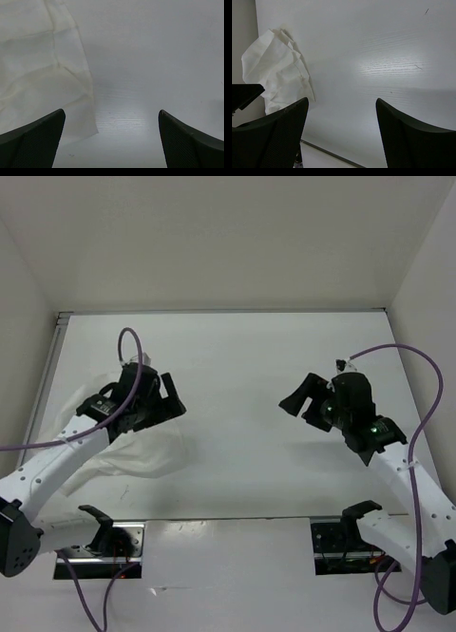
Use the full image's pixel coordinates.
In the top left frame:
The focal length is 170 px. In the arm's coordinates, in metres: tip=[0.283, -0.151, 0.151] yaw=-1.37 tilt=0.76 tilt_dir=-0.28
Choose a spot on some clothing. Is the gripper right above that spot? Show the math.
Clothing: at (27, 69)
Going straight down, the gripper lands at: (78, 85)
Offset right in the picture: about -0.074 m
Offset up in the picture: about 0.027 m
Picture right, in the arm's axes = (cos(yaw), sin(yaw)) = (cos(-1.37), sin(-1.37)) = (0.199, -0.980)
Picture up, in the arm's axes = (-sin(yaw), cos(yaw)) = (0.980, 0.199)
Move = offset right * picture right + offset up * picture up = -0.074 * (0.199, -0.980) + 0.027 * (0.980, 0.199) = (0.012, 0.078) m
Target = tip + move = (0.283, -0.151) + (0.012, 0.078) = (0.295, -0.073) m
Length of the move = sqrt(0.012^2 + 0.078^2) = 0.079 m
Lined up (within 0.02 m)? 0.079 >= 0.02, so no
